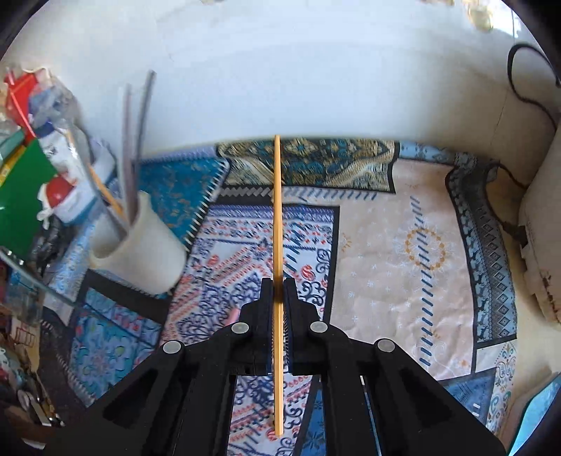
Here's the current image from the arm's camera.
Q: distance from camera to the surface at <428, 330>?
A: Around 15.6 centimeters
Q: From this vantage point, how far off is the surface at <341, 200>?
A: Around 25.9 centimeters
Q: how far is it the surface at <457, 186> to the surface at <155, 326>
A: Around 45.4 centimeters
Q: distance from camera to the surface at <222, 160>?
A: Around 33.2 centimeters
Q: For this image, is the surface at <139, 72> less than 10 centimeters away from the camera?
A: No
Q: please estimate depth for the surface at <155, 326>
A: Around 21.2 centimeters
Q: Straight-line distance, the surface at <139, 72> to the surface at <196, 72>?
A: Around 10.6 centimeters
